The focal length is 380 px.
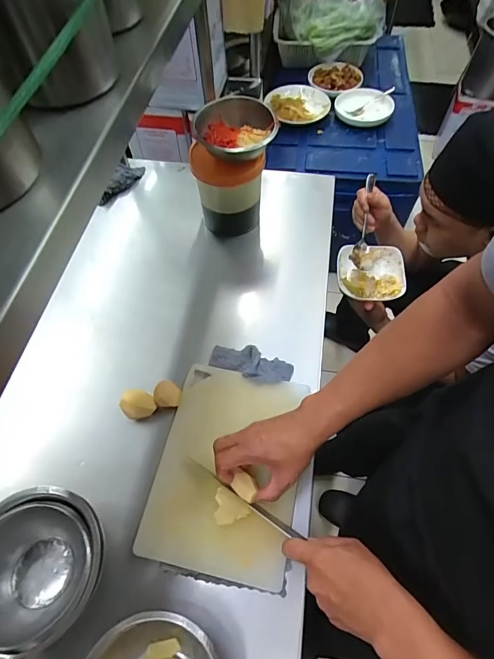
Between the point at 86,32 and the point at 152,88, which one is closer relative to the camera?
the point at 86,32

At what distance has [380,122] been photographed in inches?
59.05

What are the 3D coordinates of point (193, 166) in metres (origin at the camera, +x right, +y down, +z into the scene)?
(-0.099, -0.300, 0.690)

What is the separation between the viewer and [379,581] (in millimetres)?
402

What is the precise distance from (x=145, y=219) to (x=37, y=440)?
513 mm

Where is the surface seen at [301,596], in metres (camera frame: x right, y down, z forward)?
(0.073, 0.356, 0.500)

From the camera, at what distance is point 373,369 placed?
44.9 cm

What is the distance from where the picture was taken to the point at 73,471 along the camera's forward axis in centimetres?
58.3

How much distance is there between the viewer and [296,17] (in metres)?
1.637

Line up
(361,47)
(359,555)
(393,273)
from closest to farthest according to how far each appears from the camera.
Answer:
(359,555) → (393,273) → (361,47)

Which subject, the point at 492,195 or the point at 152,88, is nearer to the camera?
the point at 492,195

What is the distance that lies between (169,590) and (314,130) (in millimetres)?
1543

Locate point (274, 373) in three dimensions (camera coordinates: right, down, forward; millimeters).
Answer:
(46, 75, 638)

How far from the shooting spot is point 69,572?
1.626ft

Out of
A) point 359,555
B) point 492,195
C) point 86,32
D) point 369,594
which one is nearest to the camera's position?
point 86,32

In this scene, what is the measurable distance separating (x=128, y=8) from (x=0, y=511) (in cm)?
62.6

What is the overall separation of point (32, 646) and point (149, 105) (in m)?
1.377

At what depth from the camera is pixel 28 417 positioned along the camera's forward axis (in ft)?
2.113

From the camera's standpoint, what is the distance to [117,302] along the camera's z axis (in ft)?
2.422

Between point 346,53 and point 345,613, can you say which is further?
point 346,53

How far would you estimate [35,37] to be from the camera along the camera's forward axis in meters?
0.311

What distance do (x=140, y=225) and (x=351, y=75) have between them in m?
1.334

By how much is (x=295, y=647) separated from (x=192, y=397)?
1.190 feet
